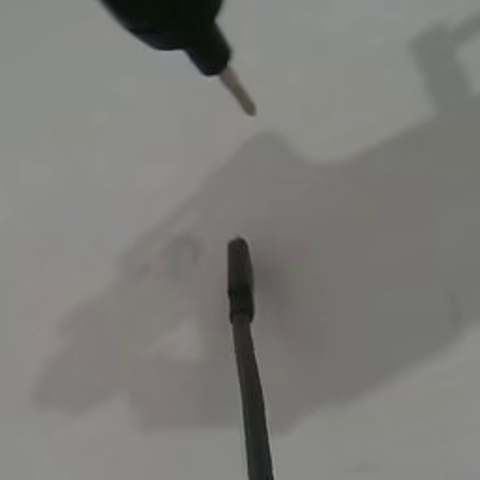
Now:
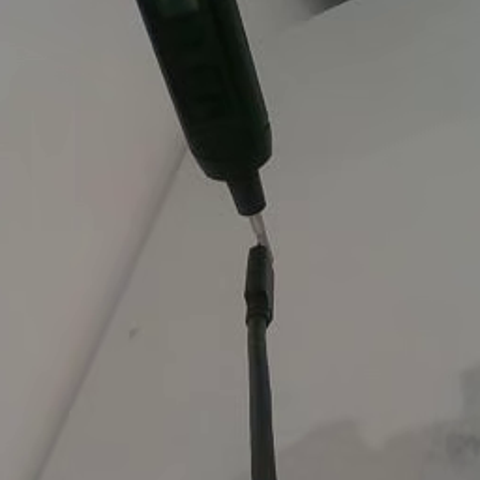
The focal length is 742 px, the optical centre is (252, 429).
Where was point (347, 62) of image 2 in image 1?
out of view
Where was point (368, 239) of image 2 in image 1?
out of view
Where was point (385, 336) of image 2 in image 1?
[87, 103]
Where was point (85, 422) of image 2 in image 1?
out of view
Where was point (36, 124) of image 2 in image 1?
out of view
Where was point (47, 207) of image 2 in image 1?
out of view
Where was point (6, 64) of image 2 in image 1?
out of view
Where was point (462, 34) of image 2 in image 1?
out of view
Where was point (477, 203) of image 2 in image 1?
out of view
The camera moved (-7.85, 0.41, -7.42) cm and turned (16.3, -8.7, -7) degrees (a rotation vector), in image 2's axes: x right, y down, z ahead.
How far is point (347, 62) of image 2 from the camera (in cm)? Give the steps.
Match in image 1: out of view, so can't triangulate
Depth by eye ≈ 61.3 cm
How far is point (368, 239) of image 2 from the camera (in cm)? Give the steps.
Match in image 1: out of view, so can't triangulate
Depth by eye ≈ 45.4 cm
